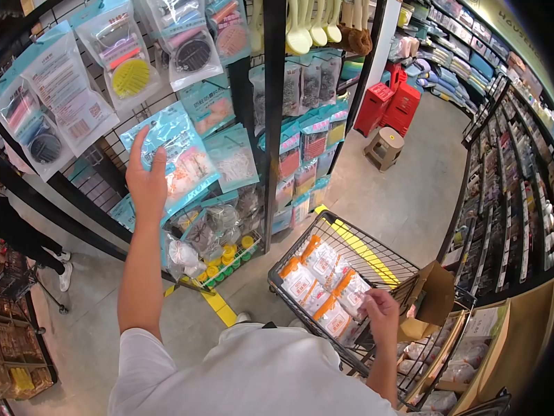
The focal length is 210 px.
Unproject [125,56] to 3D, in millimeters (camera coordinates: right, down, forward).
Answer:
(-206, -219, 186)

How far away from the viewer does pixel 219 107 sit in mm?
462

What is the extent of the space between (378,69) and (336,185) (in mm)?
1211

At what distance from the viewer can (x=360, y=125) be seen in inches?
77.83

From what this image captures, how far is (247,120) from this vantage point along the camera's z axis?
0.578 m

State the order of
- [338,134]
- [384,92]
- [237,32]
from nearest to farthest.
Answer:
1. [237,32]
2. [338,134]
3. [384,92]

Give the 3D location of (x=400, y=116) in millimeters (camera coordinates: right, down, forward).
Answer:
(1363, -958, 1850)

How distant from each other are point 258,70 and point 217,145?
232mm

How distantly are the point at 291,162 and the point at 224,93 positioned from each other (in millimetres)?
365

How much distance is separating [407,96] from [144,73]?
2.290 meters

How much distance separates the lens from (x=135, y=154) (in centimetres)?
26.4

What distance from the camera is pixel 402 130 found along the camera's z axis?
195.9 centimetres

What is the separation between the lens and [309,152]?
32.44 inches

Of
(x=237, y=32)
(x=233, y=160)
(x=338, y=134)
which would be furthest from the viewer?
(x=338, y=134)

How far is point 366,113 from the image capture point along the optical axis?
71.54 inches

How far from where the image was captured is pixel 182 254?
63.0cm

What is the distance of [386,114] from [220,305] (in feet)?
7.945

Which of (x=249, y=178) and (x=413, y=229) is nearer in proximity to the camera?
(x=249, y=178)

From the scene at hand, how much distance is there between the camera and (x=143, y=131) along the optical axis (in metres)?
0.274

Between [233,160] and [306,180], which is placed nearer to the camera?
[233,160]

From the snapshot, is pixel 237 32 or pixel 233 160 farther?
pixel 233 160

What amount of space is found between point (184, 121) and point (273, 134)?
0.253 m

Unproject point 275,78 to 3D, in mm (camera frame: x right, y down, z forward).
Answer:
(5, -269, 386)
